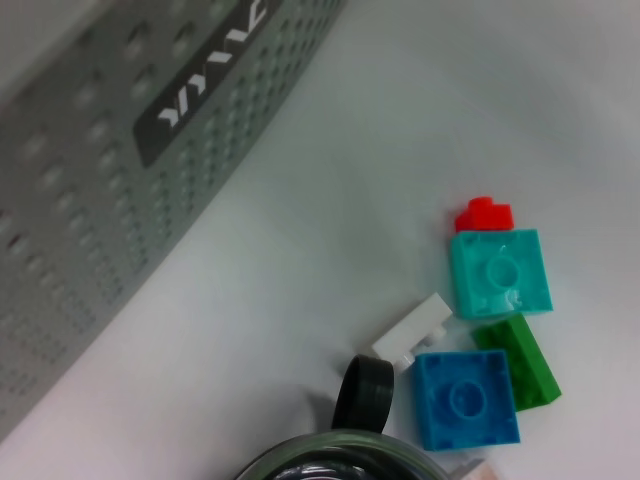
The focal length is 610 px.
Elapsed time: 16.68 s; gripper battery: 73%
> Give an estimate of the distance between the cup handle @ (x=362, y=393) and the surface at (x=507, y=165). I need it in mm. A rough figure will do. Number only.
123
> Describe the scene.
Several colourful toy blocks lie on a pale, smooth surface. A grey perforated object with a dark label fills the upper left, and a round, dark-handled item like a mug is partly visible at the bottom.
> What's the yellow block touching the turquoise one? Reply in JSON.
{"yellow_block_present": false, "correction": "The small block touching the turquoise one is red, not yellow."}
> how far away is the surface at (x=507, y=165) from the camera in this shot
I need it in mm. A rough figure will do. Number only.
247
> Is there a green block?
Yes, there is a green block on the right.
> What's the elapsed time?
16.68 s
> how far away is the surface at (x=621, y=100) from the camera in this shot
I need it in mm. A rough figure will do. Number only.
268
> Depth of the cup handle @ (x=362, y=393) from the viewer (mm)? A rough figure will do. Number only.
173
